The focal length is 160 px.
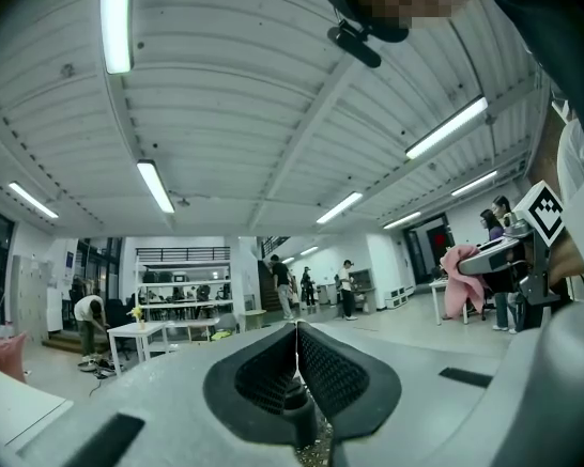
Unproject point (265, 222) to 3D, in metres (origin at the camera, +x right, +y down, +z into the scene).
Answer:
(-0.691, -0.287, 4.244)

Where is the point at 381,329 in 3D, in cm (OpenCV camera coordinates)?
(180.9, 192.1, 269.5)

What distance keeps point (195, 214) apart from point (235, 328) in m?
2.485

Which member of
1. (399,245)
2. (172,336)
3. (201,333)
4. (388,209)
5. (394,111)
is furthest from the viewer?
(399,245)

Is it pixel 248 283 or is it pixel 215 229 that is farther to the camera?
pixel 248 283

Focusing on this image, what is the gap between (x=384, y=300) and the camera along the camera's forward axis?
4121 millimetres

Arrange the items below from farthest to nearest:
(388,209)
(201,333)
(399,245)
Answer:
(399,245), (388,209), (201,333)

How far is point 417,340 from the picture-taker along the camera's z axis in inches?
70.71

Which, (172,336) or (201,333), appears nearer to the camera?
(201,333)

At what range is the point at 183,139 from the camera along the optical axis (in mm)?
1540

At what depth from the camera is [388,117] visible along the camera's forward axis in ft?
5.212

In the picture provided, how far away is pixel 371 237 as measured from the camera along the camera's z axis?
473.1 centimetres

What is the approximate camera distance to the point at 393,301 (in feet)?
13.155

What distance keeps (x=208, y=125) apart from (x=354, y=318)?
15.952ft

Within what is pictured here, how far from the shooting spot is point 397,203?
4035 millimetres

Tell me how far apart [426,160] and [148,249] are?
290.93 inches

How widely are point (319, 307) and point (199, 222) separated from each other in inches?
169.42

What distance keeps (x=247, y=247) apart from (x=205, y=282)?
315.1cm

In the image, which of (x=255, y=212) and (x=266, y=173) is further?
(x=255, y=212)

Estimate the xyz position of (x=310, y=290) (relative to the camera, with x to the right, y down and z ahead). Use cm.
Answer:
(63.4, 190.9, 521.9)

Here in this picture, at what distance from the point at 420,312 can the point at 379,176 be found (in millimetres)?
3213

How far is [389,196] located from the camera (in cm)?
359.5

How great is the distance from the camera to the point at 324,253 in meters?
5.857
